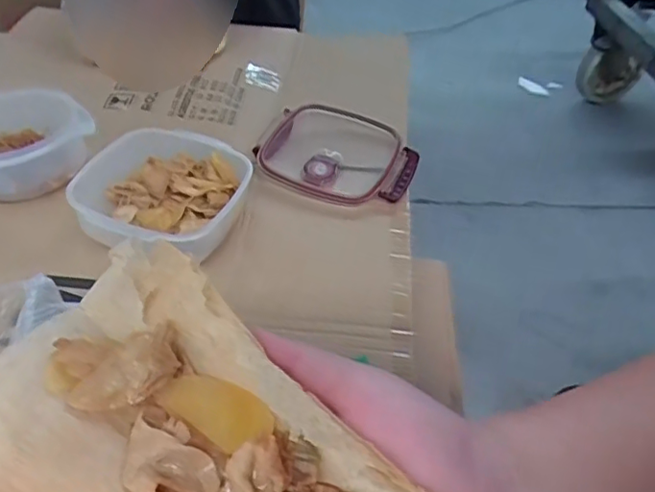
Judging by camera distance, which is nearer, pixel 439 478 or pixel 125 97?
pixel 439 478

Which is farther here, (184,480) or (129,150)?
(129,150)

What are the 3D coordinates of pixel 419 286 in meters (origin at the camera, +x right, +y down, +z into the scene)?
(0.093, 0.042, 0.590)

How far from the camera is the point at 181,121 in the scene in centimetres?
72.3

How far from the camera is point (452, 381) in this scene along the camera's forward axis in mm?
532

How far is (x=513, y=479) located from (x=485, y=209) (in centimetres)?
107.5

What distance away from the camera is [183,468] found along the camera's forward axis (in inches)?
8.79

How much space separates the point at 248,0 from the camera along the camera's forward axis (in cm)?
94.7

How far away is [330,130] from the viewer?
71.1cm

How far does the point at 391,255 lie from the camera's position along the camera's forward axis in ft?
1.995

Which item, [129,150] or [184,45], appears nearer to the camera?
[129,150]

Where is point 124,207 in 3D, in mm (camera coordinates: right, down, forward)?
(-208, -40, 593)

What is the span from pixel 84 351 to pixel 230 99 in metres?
0.564

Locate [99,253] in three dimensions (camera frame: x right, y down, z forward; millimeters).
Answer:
(-224, 7, 570)

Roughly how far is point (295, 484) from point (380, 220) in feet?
1.494

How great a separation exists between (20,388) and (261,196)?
435mm

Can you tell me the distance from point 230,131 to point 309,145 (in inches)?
3.92

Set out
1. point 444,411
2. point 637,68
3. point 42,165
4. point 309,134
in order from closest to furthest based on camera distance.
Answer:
point 444,411 → point 42,165 → point 309,134 → point 637,68

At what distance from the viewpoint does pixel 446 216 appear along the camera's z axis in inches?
50.22

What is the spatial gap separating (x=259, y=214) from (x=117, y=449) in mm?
415

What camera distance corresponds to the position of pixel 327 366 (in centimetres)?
24.6

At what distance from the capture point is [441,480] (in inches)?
8.86

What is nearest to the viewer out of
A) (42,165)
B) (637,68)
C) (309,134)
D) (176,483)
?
(176,483)
